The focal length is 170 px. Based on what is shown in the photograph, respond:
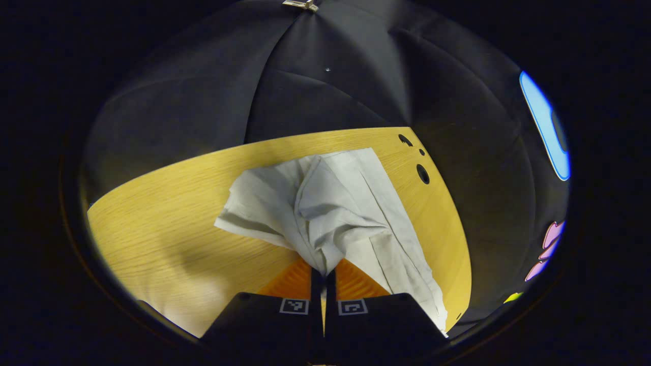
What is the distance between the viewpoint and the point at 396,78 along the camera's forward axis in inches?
12.69

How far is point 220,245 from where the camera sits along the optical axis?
0.343ft

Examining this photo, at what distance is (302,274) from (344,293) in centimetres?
3.4

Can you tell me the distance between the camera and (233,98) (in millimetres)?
324

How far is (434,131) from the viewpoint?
36.0 centimetres

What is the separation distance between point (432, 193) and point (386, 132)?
19.0 centimetres

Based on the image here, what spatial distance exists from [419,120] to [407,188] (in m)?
0.288

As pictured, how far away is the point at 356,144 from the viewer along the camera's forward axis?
0.247m

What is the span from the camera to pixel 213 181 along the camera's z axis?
12.3cm

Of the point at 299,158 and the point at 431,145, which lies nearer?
the point at 299,158

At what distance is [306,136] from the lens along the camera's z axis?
0.200 meters

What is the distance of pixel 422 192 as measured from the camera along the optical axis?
295mm

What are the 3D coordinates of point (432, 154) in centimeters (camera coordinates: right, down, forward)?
(32.4, -10.8, 40.7)

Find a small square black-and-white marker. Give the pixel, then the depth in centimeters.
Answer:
[294,306], 5.6 centimeters

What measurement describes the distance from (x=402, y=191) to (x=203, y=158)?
0.940ft

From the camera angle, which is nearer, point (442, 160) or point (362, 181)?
point (362, 181)

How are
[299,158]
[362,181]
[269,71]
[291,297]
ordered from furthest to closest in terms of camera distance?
[269,71]
[362,181]
[299,158]
[291,297]

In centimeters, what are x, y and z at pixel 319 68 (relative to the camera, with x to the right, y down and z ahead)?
(-1.6, -36.5, 33.6)
